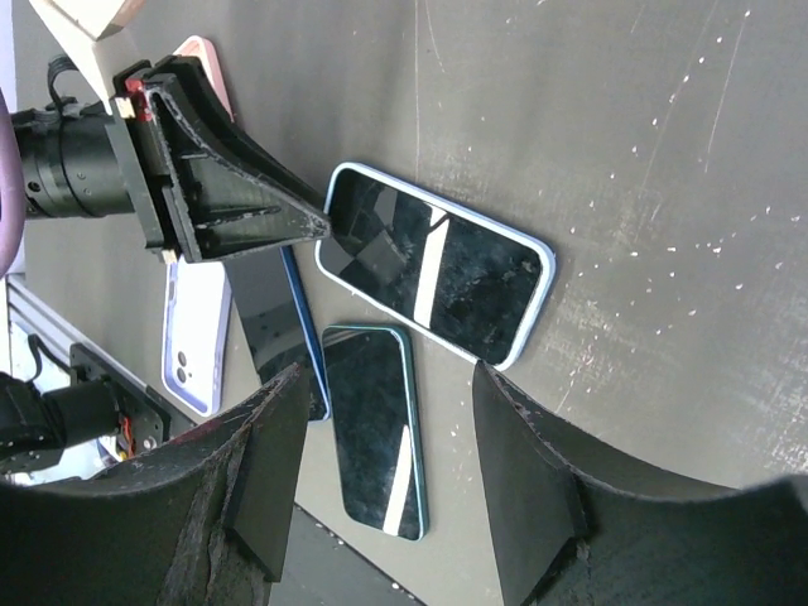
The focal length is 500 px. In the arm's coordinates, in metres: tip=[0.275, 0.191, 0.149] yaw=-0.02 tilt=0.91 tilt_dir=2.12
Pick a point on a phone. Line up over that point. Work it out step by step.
Phone: pixel (461, 277)
Spot straight below the gripper: (537, 318)
Offset right in the image ≈ -0.042 m
Offset up in the image ≈ 0.019 m
Image right, in the arm's axes = (cos(yaw), sin(yaw)) = (cos(-0.02), sin(-0.02)) = (1.000, -0.020)
Image up, in the arm's axes = (-sin(yaw), cos(yaw)) = (0.020, 1.000)
Move = offset right × image right + offset up × image up = -0.042 × (1.000, -0.020) + 0.019 × (0.020, 1.000) = (-0.042, 0.020) m
Goal = tip + move = (0.275, 0.191) + (-0.042, 0.020) = (0.233, 0.211) m
Distance to move = √((-0.042)² + 0.020²) = 0.047 m
Lined up before moving (within 0.02 m)? 0.047 ≥ 0.02, so no
